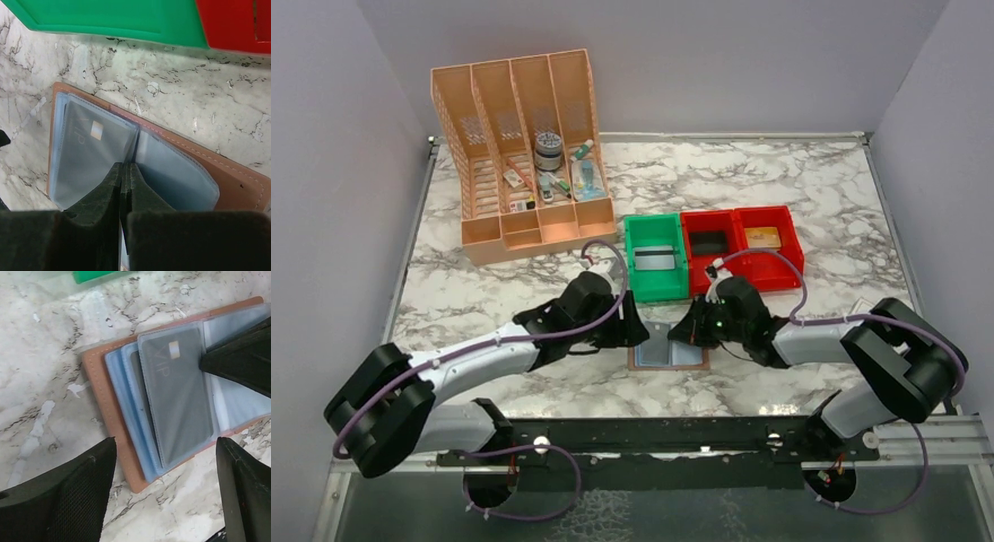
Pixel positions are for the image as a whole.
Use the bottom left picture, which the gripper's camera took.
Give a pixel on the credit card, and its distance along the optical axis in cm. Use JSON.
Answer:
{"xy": [178, 398], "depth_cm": 19.9}

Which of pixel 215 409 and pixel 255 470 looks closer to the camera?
pixel 255 470

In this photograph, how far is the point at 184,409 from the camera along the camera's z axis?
20.3cm

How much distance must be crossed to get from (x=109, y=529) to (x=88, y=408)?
9.1 cm

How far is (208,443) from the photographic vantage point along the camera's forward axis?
0.22 m

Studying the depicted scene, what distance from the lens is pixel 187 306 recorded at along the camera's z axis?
19.9 cm

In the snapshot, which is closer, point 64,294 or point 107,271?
point 107,271

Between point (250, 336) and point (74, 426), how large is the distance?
0.13 metres

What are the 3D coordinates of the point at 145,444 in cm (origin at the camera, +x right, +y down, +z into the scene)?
(0.7, 2.6, 19.5)

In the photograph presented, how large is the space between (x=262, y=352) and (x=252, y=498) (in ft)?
0.42

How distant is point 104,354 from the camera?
173 millimetres

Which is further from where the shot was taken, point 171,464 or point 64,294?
point 171,464

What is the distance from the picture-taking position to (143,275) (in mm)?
181

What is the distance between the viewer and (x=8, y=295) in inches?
6.10

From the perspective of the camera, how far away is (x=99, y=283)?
17.2 centimetres

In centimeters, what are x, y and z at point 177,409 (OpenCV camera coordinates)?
(3.0, 0.2, 20.1)

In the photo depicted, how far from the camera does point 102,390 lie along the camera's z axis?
177 millimetres

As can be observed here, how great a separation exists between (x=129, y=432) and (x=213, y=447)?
8.7 centimetres
